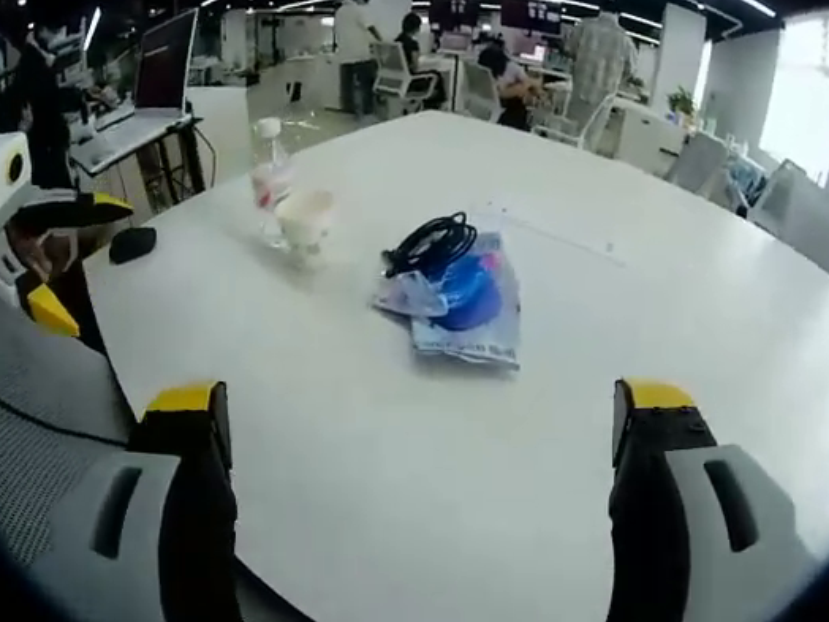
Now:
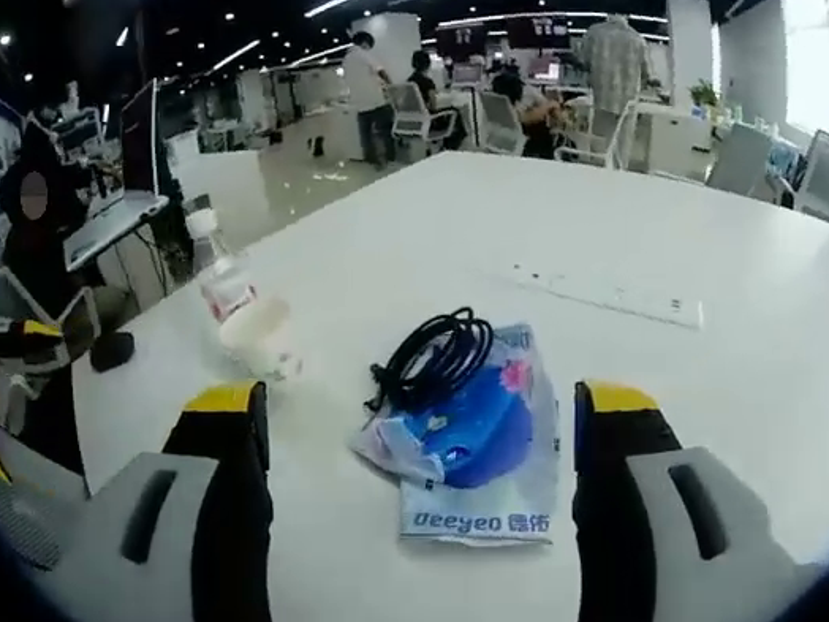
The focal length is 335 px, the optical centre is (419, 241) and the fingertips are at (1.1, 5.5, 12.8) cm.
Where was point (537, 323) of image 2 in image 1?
[505, 236]
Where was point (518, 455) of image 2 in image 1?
[493, 310]
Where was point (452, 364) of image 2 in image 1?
[448, 246]
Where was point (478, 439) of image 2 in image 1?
[467, 293]
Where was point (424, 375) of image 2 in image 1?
[429, 252]
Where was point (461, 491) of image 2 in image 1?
[453, 332]
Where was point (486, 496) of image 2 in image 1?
[471, 335]
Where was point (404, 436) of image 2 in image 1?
[420, 282]
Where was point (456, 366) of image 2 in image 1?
[451, 247]
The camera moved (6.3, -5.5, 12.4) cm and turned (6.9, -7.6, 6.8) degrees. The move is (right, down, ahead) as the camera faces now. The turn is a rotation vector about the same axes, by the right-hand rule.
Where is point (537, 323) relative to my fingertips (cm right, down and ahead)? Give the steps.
In image 1: (505, 236)
Lens distortion: too large to triangulate
Depth by eye ≈ 34.9 cm
Right of the camera ≈ 13.1 cm
Down from the camera ≈ 9.1 cm
Offset = (right, down, depth) - fingertips = (13.1, 9.1, 34.9) - (1.1, 5.5, 12.8) = (12.0, 3.6, 22.1) cm
Between the fingers? no
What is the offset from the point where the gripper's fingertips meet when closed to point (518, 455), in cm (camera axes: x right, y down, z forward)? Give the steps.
In image 1: (493, 310)
Lens distortion: too large to triangulate
Depth by eye ≈ 20.4 cm
Right of the camera ≈ 7.3 cm
Down from the camera ≈ 15.8 cm
Offset = (right, down, depth) - fingertips = (7.3, 15.8, 20.4) - (1.1, 5.5, 12.8) = (6.2, 10.3, 7.6) cm
Between the fingers? no
